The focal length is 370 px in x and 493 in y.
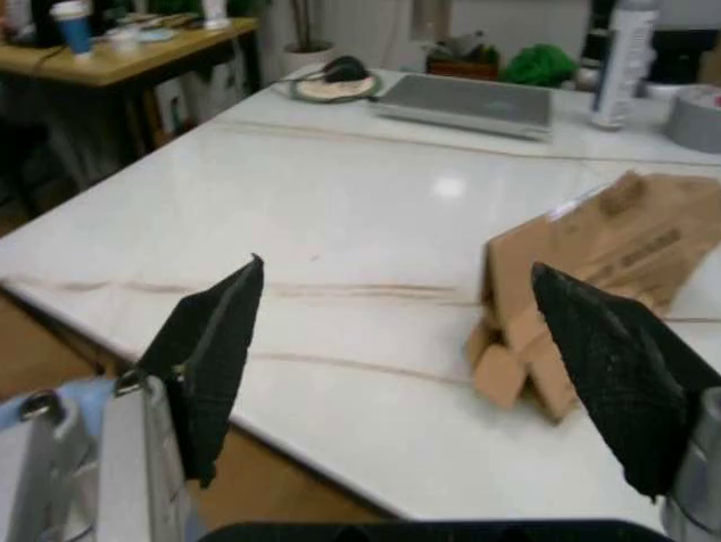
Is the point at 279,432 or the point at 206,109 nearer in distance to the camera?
the point at 279,432

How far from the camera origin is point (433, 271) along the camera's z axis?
1.287 ft

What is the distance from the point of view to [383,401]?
0.29 meters

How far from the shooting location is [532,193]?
1.608ft

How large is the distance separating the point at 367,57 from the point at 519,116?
7.237ft

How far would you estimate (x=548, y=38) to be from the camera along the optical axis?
2.16m

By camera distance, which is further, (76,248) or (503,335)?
(76,248)

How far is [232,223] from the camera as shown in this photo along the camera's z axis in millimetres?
471

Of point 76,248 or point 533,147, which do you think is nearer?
point 76,248

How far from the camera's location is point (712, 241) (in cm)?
28.5

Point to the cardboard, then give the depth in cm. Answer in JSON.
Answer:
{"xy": [607, 243], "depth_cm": 30.6}

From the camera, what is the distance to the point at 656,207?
0.970 feet

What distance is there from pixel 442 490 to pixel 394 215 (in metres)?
0.28

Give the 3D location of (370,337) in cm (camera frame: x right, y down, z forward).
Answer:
(0.9, 4.5, 33.3)

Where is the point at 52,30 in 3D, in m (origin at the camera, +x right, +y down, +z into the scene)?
(-1.186, -0.695, 1.396)

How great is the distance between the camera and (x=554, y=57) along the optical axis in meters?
1.94

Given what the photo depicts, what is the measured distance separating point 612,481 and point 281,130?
61.3cm

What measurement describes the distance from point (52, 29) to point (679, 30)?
1.97 metres
